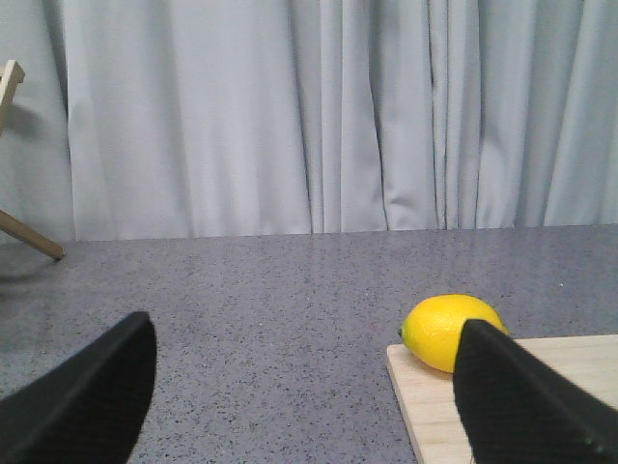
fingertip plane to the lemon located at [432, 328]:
24 cm
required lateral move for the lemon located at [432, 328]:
Right
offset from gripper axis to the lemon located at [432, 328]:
Right 11 cm, down 16 cm
